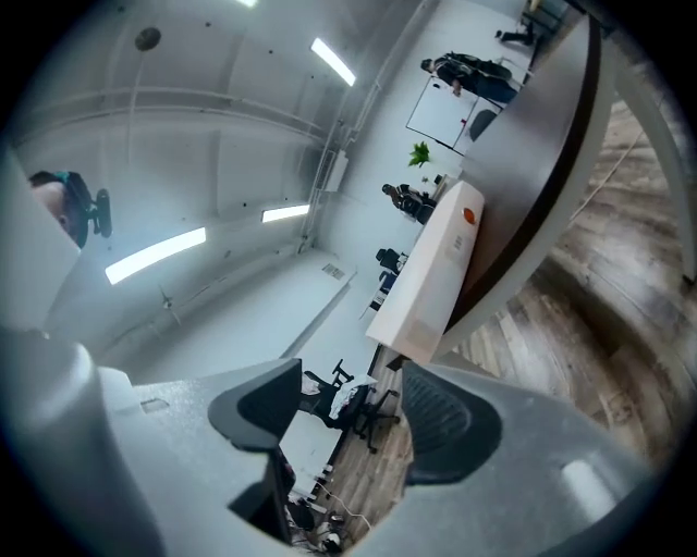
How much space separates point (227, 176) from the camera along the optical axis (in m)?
1.968

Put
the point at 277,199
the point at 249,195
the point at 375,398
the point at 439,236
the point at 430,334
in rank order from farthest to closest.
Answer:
the point at 277,199 > the point at 249,195 > the point at 375,398 > the point at 439,236 > the point at 430,334

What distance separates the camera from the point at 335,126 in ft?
9.153

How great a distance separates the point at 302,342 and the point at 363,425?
1.736m

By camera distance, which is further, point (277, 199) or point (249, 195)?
point (277, 199)

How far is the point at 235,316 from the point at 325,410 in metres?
2.193

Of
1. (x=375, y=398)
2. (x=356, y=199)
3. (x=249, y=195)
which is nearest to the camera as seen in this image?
(x=375, y=398)

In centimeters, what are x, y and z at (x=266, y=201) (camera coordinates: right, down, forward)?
(-167.4, -156.7, 296.4)

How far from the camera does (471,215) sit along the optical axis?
24.0 cm

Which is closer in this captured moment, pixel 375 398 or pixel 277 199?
pixel 375 398

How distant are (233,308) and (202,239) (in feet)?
4.872

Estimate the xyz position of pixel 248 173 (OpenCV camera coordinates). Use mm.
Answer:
(-1704, -1800, 2275)

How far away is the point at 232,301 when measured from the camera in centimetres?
272.1

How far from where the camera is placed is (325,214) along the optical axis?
4.521 m

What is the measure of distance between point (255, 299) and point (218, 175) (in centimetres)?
223.9

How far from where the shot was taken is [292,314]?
3053 mm

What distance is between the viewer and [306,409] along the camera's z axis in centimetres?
146.6

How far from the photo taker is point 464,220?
23.5 cm

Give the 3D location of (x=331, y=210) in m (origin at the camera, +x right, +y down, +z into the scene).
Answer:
(-0.480, -1.909, 4.380)

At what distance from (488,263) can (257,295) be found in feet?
11.563

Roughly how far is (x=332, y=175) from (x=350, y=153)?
2.704ft

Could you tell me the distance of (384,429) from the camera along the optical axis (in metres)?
1.314

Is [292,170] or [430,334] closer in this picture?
[430,334]
